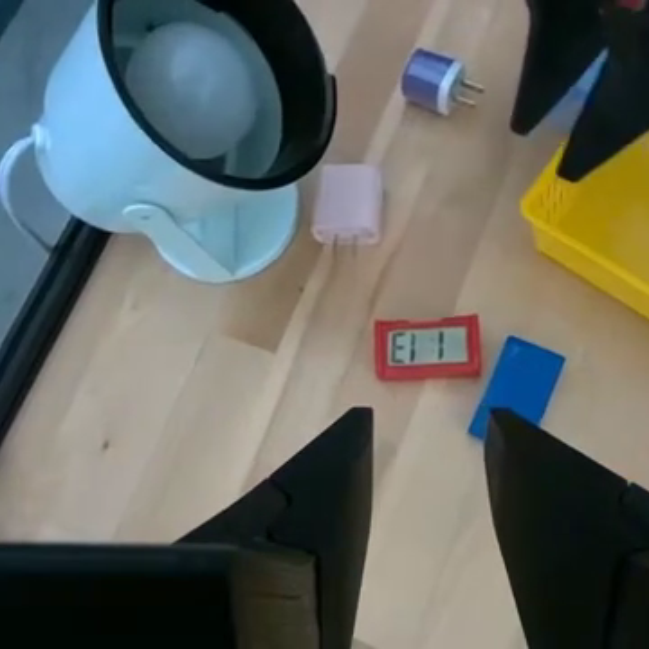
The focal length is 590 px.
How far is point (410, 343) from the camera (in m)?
0.348
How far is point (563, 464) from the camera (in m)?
0.080
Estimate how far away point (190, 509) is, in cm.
34.9
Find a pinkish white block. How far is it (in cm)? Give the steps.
Position in the image: (347, 204)
Edge pixels: (347, 164), (347, 244)
Size in pixels = 244 − 164 = 80 px
True size ≈ 5.0 cm
Distance from the camera = focal length × true size / size in pixels = 590 × 5.0 / 80 = 36.9 cm
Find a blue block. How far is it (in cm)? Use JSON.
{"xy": [518, 383], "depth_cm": 33.1}
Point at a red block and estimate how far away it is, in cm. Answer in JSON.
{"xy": [428, 347], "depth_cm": 34.7}
